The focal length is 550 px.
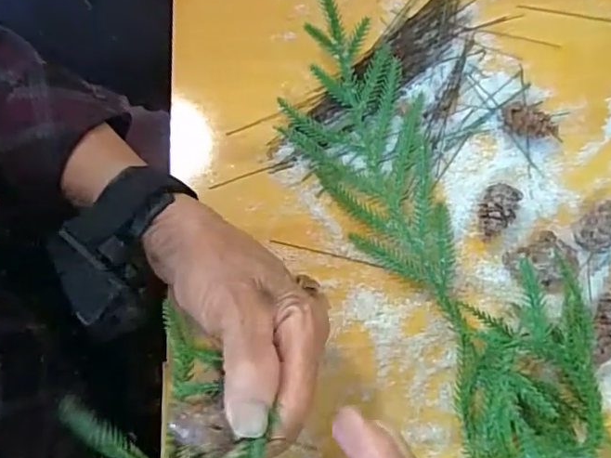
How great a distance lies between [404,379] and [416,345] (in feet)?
0.069

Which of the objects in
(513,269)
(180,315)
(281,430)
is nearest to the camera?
(281,430)

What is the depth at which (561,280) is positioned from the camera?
1.039 feet

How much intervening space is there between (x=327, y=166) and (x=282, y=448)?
18.9 cm

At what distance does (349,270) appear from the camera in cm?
33.9

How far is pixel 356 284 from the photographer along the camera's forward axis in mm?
336

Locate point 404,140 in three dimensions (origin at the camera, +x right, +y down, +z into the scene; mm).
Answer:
(65, -58, 356)

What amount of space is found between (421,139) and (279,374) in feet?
0.627

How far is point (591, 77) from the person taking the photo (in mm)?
369

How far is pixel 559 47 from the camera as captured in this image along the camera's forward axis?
0.380 meters

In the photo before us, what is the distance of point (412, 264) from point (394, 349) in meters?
0.052

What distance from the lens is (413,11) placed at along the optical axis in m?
0.392

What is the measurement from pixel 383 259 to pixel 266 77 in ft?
0.514

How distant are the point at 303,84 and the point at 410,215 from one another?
0.120 meters

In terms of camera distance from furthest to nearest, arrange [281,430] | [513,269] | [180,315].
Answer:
[513,269]
[180,315]
[281,430]

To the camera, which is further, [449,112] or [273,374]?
[449,112]

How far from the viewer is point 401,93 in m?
0.363

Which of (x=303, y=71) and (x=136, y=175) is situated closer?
(x=136, y=175)

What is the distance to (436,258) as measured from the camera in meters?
0.321

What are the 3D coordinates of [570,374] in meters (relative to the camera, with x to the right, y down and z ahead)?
(0.142, 0.078, 0.283)

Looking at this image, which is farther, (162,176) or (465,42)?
(465,42)

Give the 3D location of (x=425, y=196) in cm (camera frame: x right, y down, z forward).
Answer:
(7.7, -2.1, 34.6)

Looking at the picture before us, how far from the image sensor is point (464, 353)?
317 mm
